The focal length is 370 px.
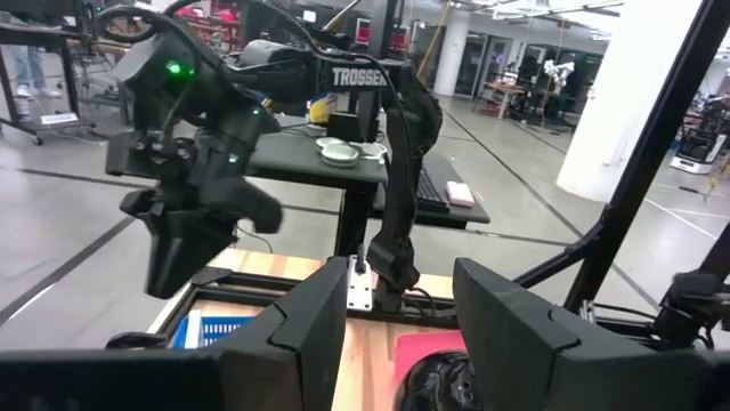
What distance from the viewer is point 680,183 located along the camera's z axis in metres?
5.13

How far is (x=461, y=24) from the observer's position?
5.27 m

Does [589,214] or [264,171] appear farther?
[589,214]

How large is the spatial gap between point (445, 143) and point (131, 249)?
401.7 cm

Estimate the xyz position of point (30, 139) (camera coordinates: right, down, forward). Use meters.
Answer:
(-2.964, -0.604, 3.202)

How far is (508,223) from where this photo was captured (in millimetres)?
3156

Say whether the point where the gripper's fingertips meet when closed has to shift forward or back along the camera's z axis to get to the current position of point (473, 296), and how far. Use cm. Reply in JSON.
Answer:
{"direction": "back", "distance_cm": 2.1}

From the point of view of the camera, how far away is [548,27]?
520.4 centimetres

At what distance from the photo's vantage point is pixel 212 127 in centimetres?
33.9

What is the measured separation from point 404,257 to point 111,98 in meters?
4.52

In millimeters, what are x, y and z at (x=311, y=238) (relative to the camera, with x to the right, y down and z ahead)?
(-380, 198, 2501)

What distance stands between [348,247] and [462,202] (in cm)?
36.8

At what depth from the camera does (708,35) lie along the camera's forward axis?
1.632ft

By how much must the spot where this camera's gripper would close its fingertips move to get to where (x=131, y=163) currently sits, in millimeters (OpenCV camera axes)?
(-193, -54, 174)

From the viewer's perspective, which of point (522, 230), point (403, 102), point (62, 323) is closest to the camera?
point (403, 102)

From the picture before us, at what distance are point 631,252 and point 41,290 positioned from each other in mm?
3933

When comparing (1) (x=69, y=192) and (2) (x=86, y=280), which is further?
(1) (x=69, y=192)

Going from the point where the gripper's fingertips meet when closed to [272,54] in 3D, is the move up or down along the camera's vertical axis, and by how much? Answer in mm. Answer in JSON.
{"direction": "up", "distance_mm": 168}

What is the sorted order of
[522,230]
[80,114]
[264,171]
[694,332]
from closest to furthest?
[694,332]
[264,171]
[522,230]
[80,114]

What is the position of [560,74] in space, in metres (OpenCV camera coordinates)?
(2.847, -1.981, 5.420)

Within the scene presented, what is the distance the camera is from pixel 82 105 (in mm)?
3719

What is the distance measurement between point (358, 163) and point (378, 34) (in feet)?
1.13

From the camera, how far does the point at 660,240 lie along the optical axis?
3.33 metres

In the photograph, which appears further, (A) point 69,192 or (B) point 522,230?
(B) point 522,230

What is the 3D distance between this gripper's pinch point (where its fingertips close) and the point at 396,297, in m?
0.63

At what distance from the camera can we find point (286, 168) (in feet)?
3.27

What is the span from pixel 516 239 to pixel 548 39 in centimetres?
383.1
